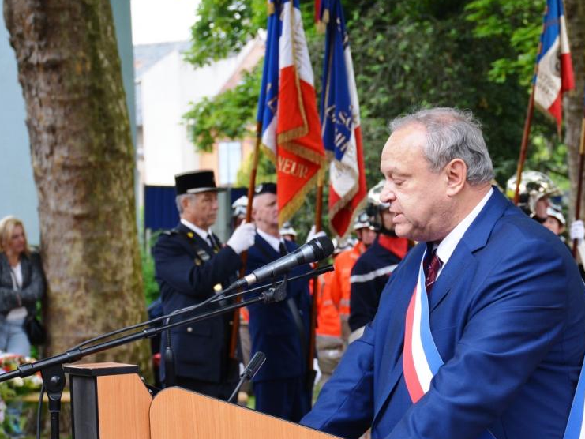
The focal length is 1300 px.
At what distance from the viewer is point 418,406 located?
3.13 metres

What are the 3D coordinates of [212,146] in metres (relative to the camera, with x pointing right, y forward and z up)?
(-1.93, 31.78, 1.77)

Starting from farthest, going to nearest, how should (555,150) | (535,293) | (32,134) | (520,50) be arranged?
(555,150)
(520,50)
(32,134)
(535,293)

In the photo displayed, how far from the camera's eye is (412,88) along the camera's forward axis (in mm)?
26585

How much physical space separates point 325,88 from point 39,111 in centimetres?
366

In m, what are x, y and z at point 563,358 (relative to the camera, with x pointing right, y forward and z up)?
(0.70, 3.31, -0.36)

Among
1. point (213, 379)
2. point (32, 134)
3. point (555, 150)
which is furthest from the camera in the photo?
point (555, 150)

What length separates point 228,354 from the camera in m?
8.54

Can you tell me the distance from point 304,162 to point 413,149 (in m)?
5.37

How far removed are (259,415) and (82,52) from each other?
30.9ft

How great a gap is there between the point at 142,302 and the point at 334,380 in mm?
8945

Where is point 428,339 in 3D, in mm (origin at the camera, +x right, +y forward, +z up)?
(351, 3345, -312)

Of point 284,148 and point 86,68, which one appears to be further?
point 86,68

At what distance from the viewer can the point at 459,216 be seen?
345cm

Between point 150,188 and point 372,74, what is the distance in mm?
5396

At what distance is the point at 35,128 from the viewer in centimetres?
1218

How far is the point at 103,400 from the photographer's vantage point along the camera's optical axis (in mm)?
3079

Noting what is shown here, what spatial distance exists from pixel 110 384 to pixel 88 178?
9.08 meters

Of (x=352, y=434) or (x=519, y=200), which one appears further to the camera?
(x=519, y=200)

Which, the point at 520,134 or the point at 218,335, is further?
the point at 520,134

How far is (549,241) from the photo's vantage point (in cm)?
334

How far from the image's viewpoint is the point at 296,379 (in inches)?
334

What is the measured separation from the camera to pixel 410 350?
336cm
